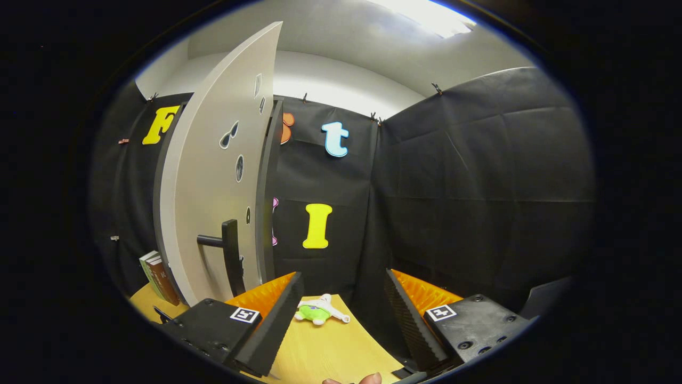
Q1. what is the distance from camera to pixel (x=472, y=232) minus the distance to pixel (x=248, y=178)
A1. 22.9 centimetres

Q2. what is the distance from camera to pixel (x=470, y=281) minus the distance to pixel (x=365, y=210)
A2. -73.9 centimetres

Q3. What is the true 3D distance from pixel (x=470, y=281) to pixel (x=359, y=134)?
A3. 120.0 centimetres

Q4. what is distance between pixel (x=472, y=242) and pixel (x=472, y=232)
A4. 4.4 centimetres

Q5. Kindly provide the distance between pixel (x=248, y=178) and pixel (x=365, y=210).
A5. 98.4 centimetres

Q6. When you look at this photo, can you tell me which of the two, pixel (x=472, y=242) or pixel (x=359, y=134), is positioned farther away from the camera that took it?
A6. pixel (x=359, y=134)

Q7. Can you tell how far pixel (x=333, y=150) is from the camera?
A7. 103.9 centimetres

